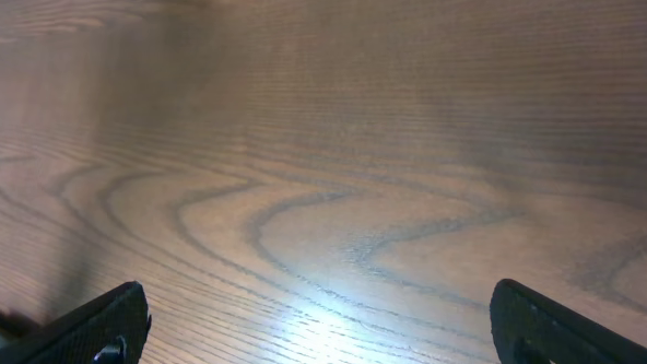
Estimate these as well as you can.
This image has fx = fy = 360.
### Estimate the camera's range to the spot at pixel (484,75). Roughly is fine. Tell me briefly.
The depth of the spot at pixel (484,75) is 24 cm.

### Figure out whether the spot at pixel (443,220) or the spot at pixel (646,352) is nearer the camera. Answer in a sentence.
Looking at the spot at pixel (646,352) and the spot at pixel (443,220), the camera sits closer to the spot at pixel (646,352).

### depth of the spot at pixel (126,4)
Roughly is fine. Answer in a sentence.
Relative to the camera, the spot at pixel (126,4) sits at a depth of 43 cm.

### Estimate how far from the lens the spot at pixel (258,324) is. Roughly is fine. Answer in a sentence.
The camera sees the spot at pixel (258,324) at a depth of 28 cm.

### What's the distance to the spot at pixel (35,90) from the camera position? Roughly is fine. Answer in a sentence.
From where the picture was taken, the spot at pixel (35,90) is about 48 cm away.

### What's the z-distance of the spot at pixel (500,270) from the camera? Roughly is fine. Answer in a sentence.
Along the camera's viewing axis, the spot at pixel (500,270) is 22 cm out.

